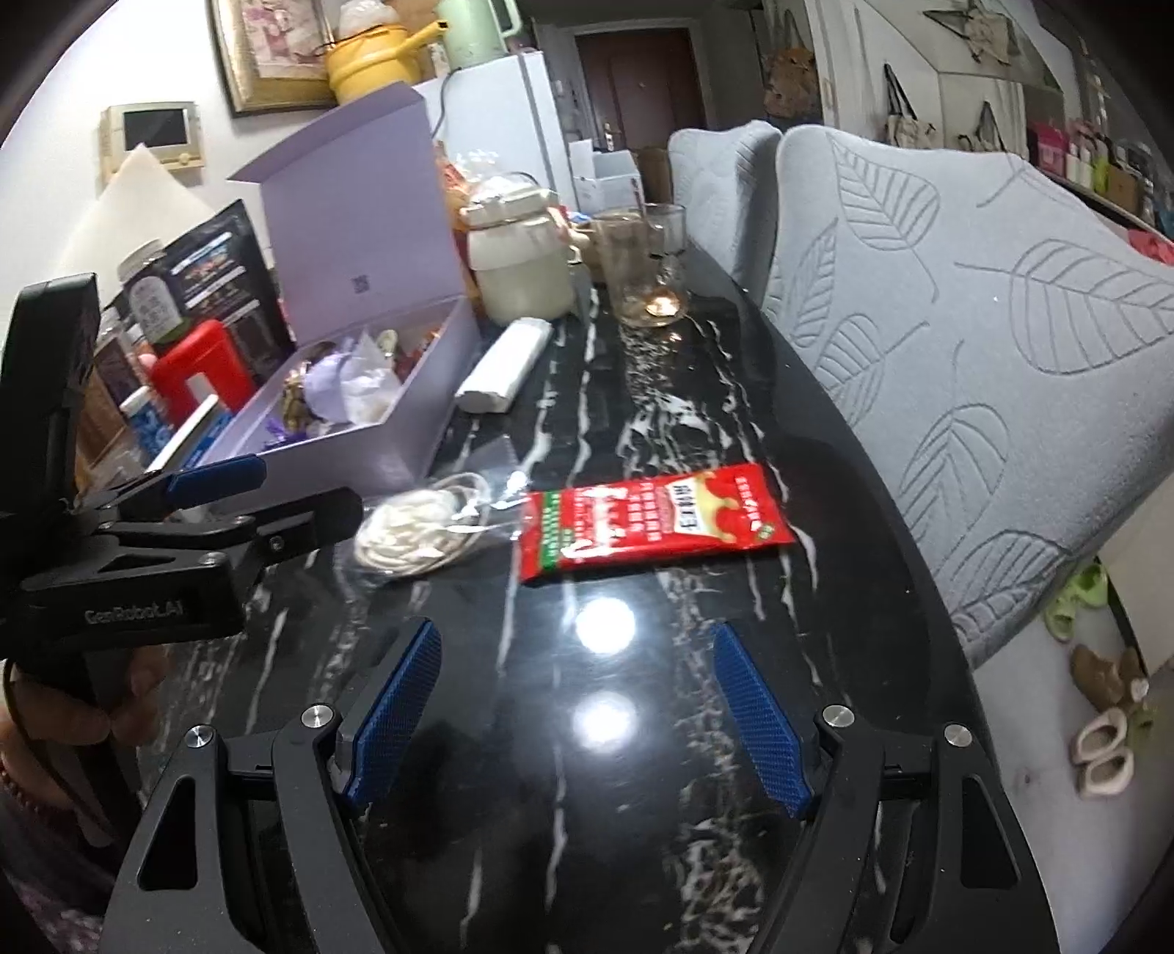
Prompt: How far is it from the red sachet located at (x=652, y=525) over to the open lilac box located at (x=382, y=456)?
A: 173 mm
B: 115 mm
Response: A

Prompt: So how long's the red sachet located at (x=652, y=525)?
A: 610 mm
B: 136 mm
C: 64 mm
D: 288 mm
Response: B

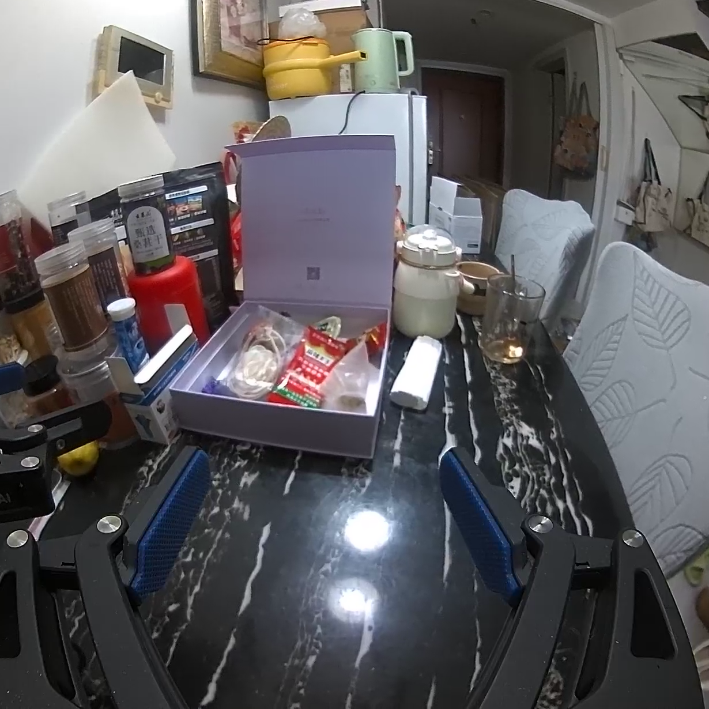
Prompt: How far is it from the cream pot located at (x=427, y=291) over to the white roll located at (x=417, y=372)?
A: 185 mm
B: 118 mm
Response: B

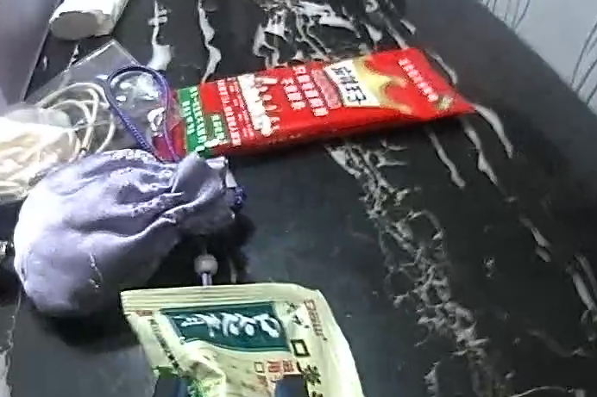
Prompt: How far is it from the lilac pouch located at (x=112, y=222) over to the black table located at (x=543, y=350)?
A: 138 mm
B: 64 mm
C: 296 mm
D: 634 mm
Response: A

